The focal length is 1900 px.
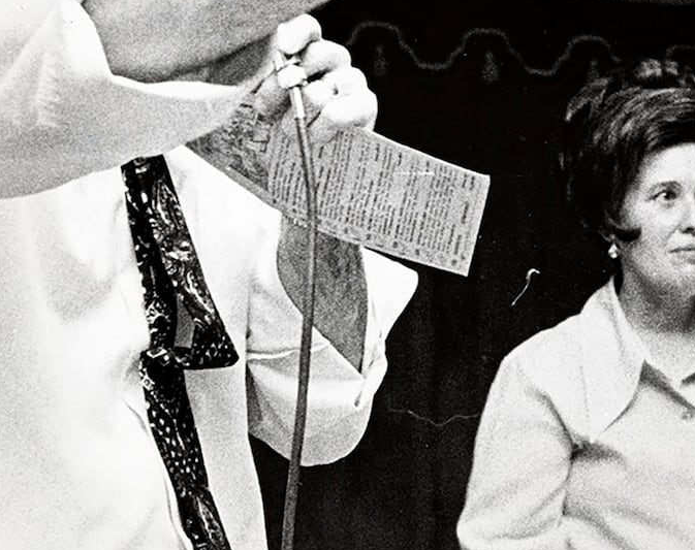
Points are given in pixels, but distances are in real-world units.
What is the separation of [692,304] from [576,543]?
0.29 meters

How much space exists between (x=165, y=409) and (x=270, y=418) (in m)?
0.19

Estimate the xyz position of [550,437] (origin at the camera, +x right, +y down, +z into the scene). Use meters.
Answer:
(0.22, 0.17, 2.04)

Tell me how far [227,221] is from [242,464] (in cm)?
21

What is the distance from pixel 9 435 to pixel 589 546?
2.66 feet

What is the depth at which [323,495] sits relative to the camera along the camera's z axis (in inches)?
76.6

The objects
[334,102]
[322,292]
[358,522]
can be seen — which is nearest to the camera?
[334,102]

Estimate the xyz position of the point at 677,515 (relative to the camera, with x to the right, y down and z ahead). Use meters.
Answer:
(0.36, 0.26, 2.04)

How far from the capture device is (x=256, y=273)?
164cm

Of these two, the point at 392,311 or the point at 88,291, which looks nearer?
the point at 88,291

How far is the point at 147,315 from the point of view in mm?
1507

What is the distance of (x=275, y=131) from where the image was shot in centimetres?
142

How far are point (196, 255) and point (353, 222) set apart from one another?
15cm

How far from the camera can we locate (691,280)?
2.06m

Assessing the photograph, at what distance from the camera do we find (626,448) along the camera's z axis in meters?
2.04

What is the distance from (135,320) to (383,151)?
0.23 m

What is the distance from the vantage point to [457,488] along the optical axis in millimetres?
2015

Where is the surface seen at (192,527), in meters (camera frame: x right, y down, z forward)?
(-0.12, 0.19, 1.47)

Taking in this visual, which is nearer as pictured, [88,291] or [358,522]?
[88,291]

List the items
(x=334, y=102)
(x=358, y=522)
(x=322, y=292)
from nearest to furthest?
(x=334, y=102) < (x=322, y=292) < (x=358, y=522)

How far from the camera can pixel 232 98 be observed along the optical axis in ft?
3.58

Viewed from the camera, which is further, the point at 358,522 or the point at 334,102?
the point at 358,522

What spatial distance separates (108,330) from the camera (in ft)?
4.85
